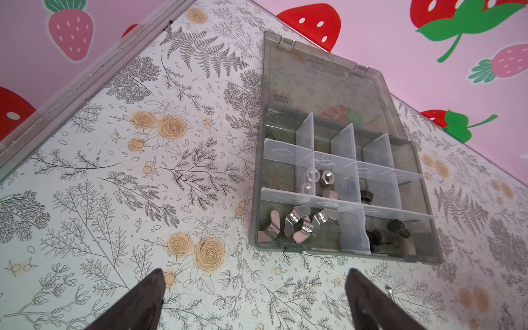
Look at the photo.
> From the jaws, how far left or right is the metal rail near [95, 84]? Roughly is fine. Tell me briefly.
About 24 centimetres left, I think.
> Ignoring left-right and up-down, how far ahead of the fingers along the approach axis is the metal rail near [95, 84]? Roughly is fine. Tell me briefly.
24 centimetres.
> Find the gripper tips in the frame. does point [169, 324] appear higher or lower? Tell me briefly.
Point [169, 324] is lower in the frame.
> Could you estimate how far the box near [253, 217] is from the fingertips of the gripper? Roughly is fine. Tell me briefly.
14 centimetres, roughly.
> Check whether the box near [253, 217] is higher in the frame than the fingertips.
Yes.
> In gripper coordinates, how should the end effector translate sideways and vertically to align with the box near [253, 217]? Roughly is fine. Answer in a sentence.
Shift 1 centimetre left and 7 centimetres down.
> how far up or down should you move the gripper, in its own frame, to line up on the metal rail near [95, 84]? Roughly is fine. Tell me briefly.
Looks like 7 centimetres up.
